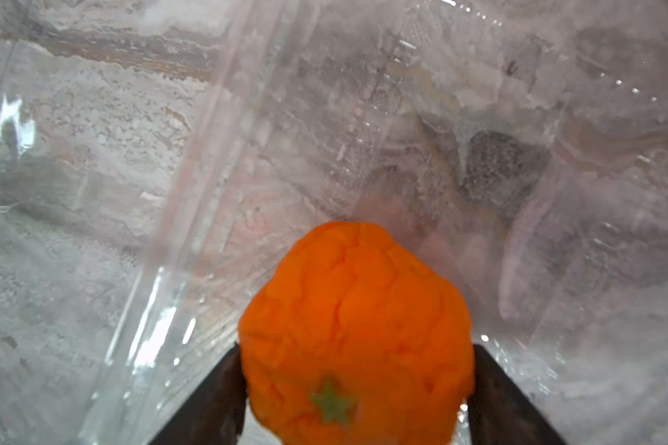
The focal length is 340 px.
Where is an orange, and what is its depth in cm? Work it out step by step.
Location: (353, 295)
Opposite edges: (266, 284), (453, 433)
Size in pixels = √((453 - 266)² + (433 - 284)²) = 239 px
Physical size ≈ 5.4 cm
Distance from the camera = focal length × physical size / size in pixels = 340 × 5.4 / 239 = 7.7 cm
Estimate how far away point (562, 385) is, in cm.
11.9
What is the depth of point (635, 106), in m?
0.111
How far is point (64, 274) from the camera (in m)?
0.141
